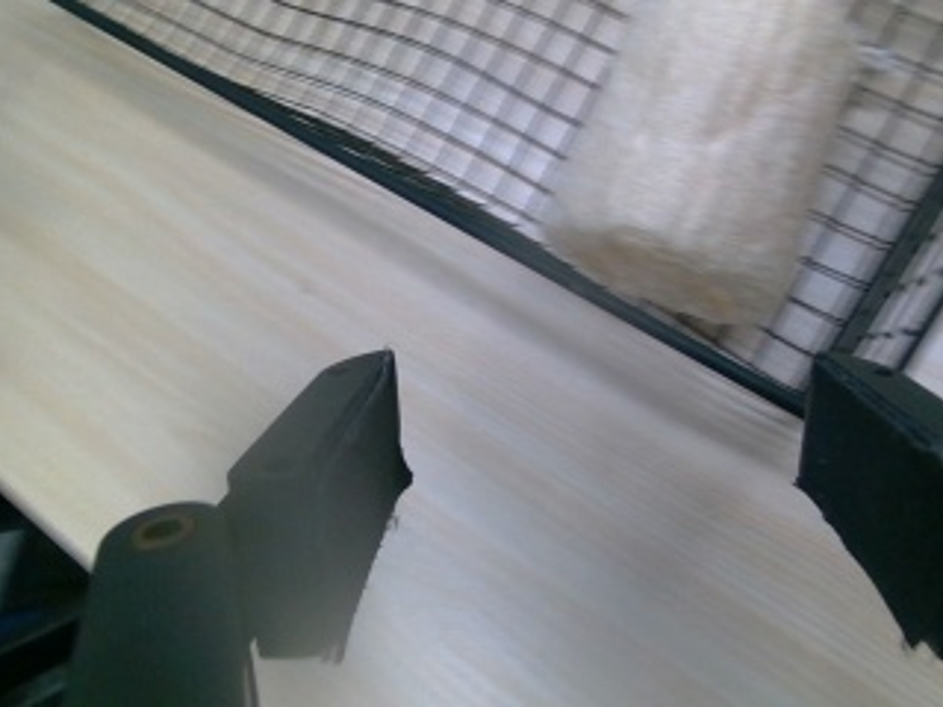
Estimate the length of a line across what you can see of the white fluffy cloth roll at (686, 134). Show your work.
Real span ≈ 5.5 cm
Endpoints: (596, 107), (819, 175)
Apparent span = √((819 - 596)² + (175 - 107)²) = 233 px
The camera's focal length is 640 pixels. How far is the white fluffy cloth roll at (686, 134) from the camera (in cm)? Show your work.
Depth = focal length × real span / apparent span = 640 × 5.5 / 233 = 15.1 cm
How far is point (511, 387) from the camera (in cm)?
22.0
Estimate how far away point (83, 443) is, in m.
0.28
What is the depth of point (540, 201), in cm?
22.0
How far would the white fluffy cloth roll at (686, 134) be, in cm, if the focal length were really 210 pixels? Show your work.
Depth = focal length × real span / apparent span = 210 × 5.5 / 233 = 5.0 cm
